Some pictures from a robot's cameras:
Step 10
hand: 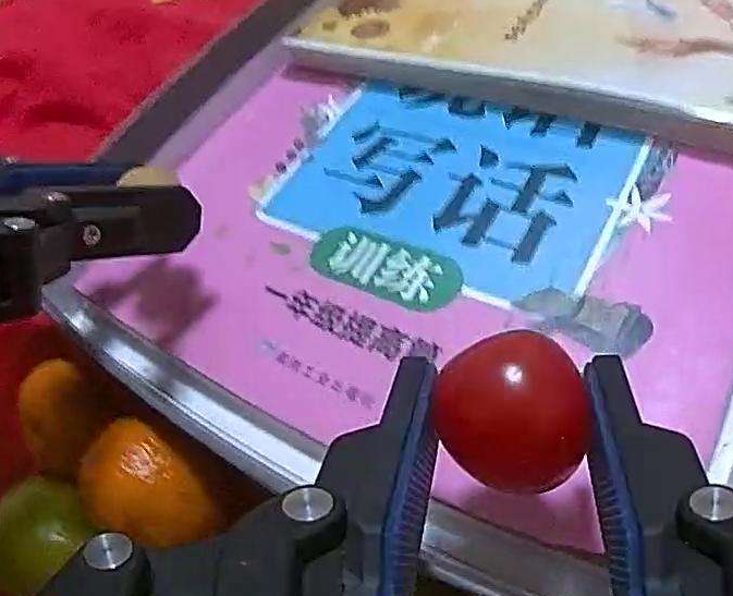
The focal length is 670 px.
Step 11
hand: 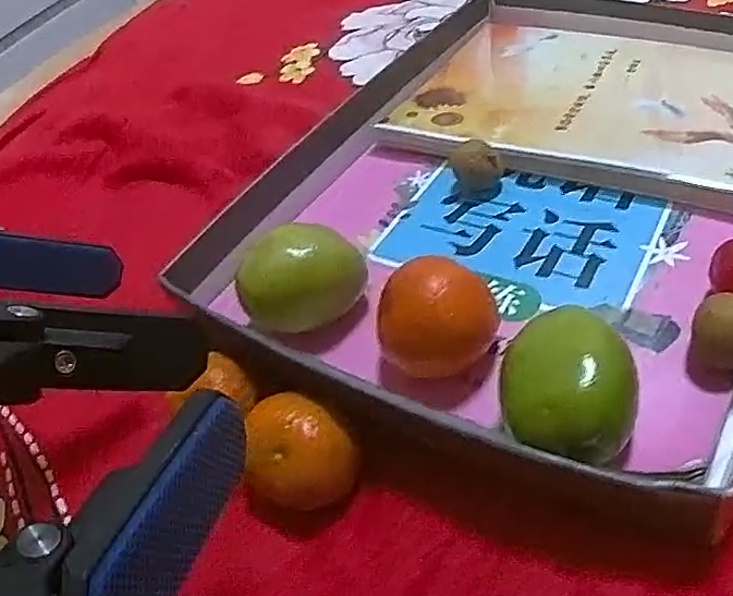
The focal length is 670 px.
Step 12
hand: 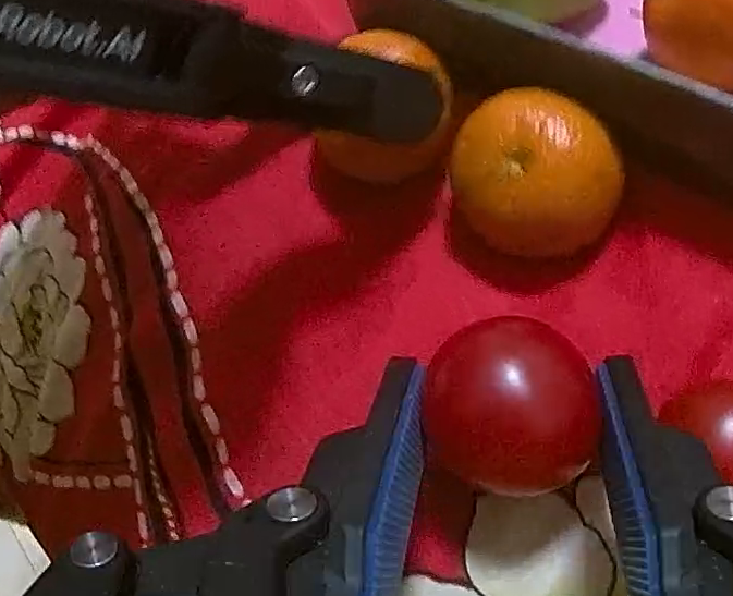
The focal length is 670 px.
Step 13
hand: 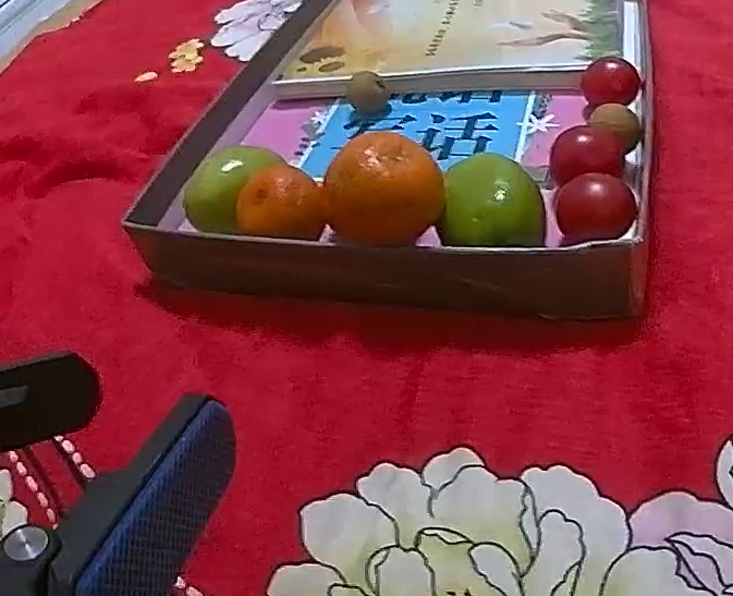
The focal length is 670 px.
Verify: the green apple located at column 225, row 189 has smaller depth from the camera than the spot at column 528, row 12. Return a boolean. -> True
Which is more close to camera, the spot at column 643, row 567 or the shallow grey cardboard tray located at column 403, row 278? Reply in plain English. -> The spot at column 643, row 567 is nearer the lens.
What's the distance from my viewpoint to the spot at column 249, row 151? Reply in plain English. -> Its depth is about 30 cm.
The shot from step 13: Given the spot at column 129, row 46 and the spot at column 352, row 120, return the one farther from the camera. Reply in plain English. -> It's the spot at column 129, row 46.
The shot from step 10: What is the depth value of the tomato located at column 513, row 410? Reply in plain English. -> Looks like 10 cm.
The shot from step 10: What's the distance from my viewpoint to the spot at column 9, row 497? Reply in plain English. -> I'd estimate 18 cm.
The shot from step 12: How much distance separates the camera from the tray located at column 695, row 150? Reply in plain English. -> I'd estimate 14 cm.
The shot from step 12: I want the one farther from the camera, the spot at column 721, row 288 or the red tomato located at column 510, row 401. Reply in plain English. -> The spot at column 721, row 288 is farther.
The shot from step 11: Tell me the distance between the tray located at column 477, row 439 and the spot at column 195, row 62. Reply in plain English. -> It comes to 39 cm.
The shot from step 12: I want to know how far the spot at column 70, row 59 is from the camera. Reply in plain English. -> Roughly 8 cm from the viewpoint.
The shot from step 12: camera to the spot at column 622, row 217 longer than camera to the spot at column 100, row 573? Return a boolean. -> True
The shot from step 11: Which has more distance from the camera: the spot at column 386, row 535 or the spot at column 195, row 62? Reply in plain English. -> I think the spot at column 195, row 62.
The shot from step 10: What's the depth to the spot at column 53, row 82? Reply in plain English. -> Close to 34 cm.
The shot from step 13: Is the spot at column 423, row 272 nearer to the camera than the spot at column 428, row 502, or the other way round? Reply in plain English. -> That would be the spot at column 428, row 502.
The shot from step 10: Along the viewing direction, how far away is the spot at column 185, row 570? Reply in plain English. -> I'd say 8 cm.
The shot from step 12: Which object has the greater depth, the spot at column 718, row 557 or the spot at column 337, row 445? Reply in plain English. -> The spot at column 337, row 445 is the more distant one.
